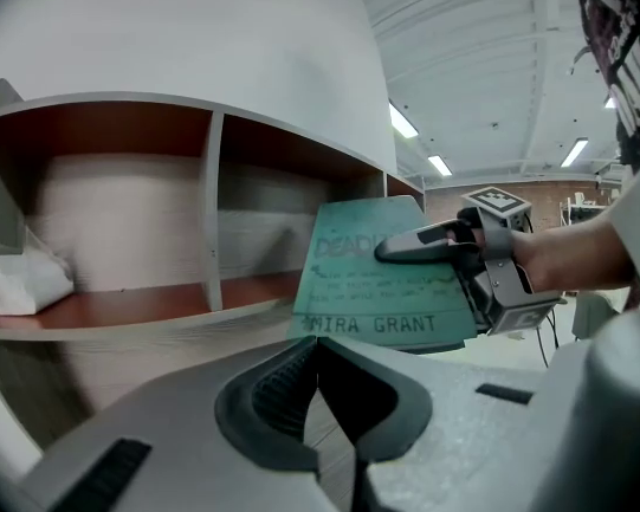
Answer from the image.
Can you tell how far the book at (387, 293) is from the camera?
about 0.16 meters

Can you tell how far the spot at pixel (209, 246) is from the camera?
about 0.15 meters

Can you tell how far the spot at pixel (370, 271) is from the camera?
about 0.19 meters

